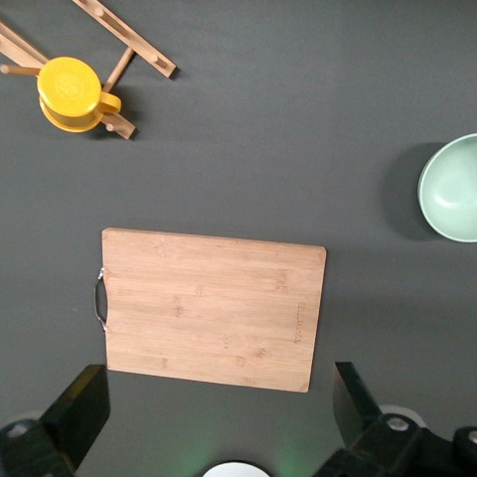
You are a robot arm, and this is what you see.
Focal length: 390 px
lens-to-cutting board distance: 0.586 m
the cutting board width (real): 0.328 m
